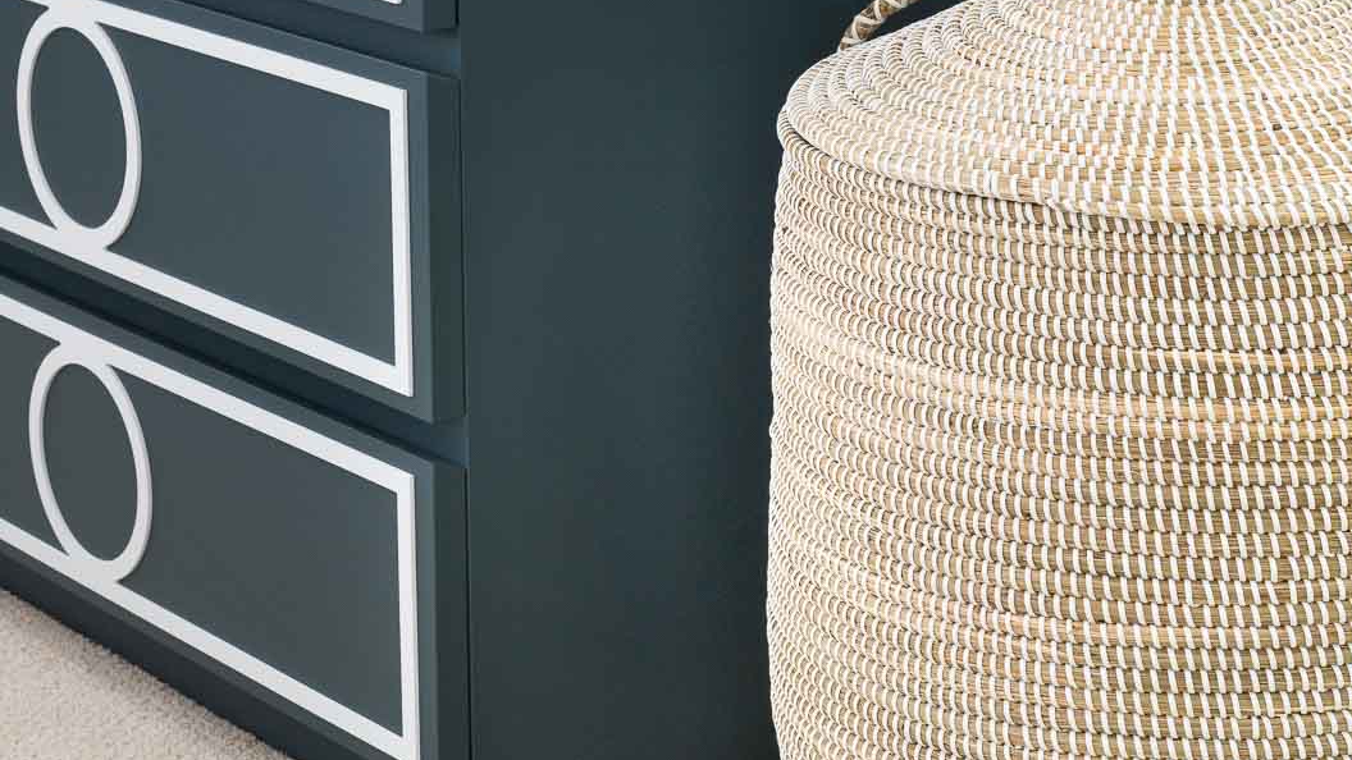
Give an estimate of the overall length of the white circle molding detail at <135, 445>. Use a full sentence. Physically, the white circle molding detail at <135, 445> is about 0.16m in length.
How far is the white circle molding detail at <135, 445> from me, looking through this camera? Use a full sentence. The depth of the white circle molding detail at <135, 445> is 2.52m.
